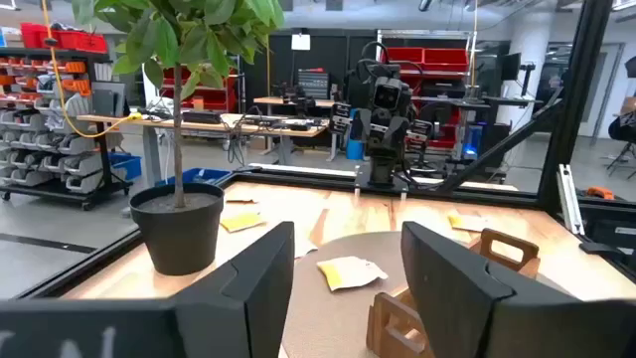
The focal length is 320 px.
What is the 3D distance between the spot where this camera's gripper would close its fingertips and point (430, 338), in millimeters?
39

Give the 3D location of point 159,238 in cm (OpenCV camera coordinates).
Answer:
(-20.0, 7.0, 39.6)

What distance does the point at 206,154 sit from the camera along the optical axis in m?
4.083

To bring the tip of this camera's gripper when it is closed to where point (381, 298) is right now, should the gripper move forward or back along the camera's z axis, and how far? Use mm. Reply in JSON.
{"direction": "forward", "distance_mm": 184}

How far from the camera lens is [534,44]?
4.080 metres

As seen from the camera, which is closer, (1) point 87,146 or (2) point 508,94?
(1) point 87,146

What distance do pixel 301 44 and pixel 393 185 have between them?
399.4cm

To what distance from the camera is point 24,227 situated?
2.295 m

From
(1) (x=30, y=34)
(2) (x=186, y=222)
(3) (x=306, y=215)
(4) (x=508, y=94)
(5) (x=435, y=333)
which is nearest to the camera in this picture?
(5) (x=435, y=333)

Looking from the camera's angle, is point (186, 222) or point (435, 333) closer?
point (435, 333)

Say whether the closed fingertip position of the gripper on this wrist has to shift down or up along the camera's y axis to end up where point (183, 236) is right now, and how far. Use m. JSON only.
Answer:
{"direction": "down", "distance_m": 0.049}

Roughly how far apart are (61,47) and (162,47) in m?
2.848

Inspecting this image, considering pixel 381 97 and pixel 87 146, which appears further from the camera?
pixel 87 146

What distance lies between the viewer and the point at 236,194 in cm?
73.2

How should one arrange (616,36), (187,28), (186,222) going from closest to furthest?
1. (187,28)
2. (186,222)
3. (616,36)

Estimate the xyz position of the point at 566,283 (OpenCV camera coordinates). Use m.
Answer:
(0.343, 0.142, 0.443)

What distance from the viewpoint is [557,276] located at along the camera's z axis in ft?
1.503

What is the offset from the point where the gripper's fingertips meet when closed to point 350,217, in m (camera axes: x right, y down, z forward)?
(0.048, 0.051, 0.525)

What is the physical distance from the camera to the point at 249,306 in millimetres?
61

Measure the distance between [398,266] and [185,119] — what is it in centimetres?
218.0

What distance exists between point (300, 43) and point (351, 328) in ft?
14.526

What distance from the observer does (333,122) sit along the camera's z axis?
0.609m

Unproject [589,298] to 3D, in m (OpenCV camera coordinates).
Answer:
(0.349, 0.152, 0.412)

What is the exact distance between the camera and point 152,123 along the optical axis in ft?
7.415

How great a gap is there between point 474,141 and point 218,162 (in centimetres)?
297.3

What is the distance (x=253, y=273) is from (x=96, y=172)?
10.566 ft

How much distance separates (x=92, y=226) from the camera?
92.64 inches
